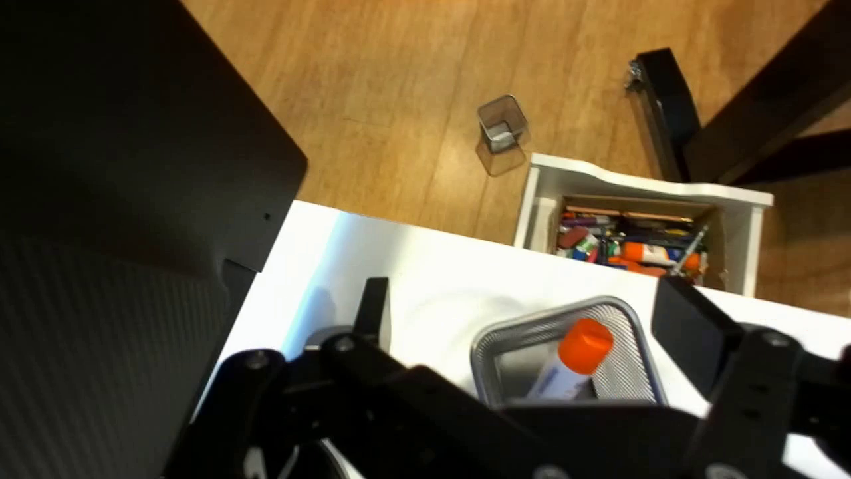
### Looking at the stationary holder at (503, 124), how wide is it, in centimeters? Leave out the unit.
13.7

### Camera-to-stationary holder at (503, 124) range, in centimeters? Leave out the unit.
118.0

